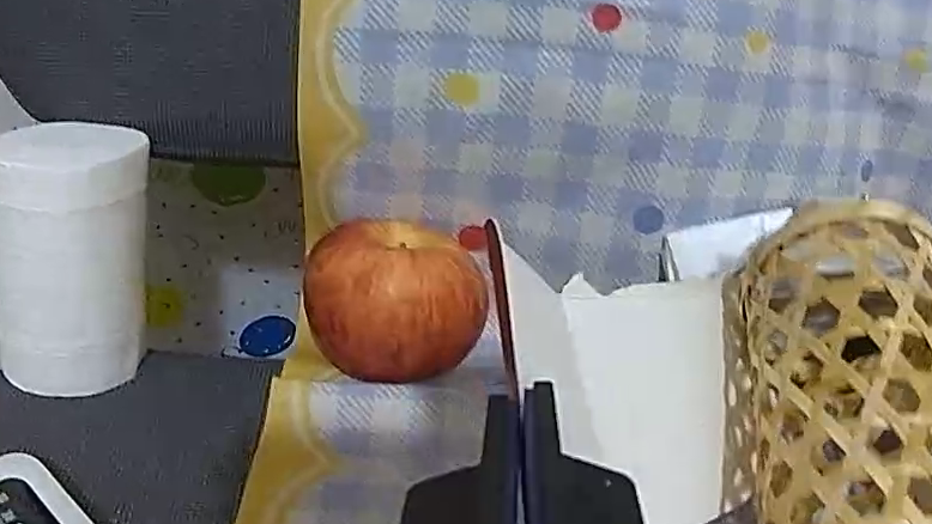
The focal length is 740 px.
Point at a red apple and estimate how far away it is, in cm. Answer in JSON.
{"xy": [393, 298], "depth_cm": 29.7}
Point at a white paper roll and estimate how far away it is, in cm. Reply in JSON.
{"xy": [60, 184], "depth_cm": 24.2}
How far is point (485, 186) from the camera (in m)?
0.34
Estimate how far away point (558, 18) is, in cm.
30.7
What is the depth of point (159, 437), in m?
0.27
